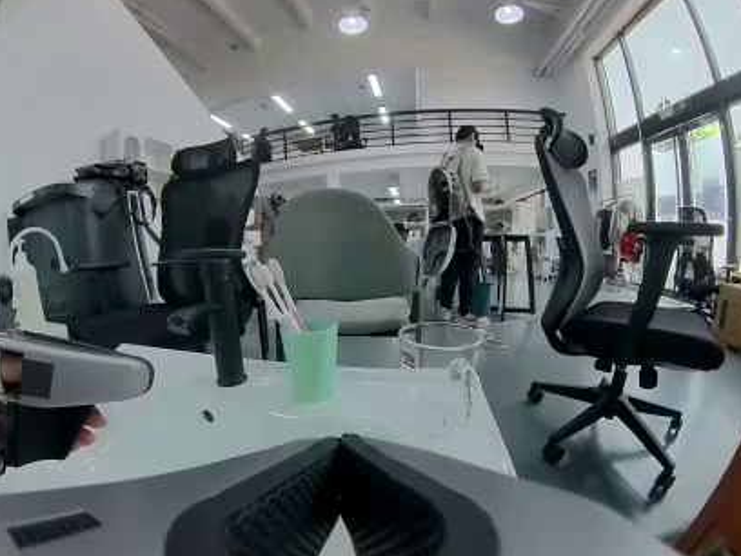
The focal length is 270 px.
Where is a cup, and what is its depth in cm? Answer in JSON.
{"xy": [307, 364], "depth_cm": 31.2}
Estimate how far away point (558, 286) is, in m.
0.799
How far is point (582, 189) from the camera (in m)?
0.825
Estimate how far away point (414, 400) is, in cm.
31.6
